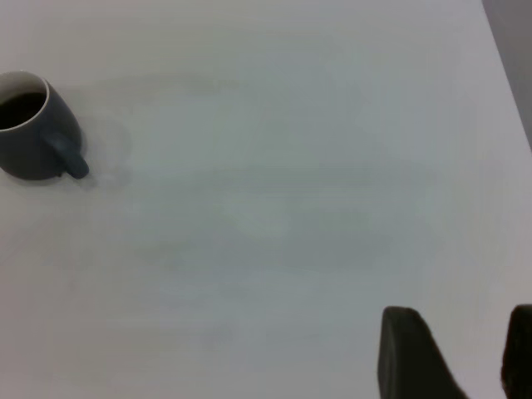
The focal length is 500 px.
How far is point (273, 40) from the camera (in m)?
0.670
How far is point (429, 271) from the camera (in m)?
0.511
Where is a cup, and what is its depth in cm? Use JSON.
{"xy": [34, 141], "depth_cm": 50.0}
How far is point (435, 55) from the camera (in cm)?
66.2
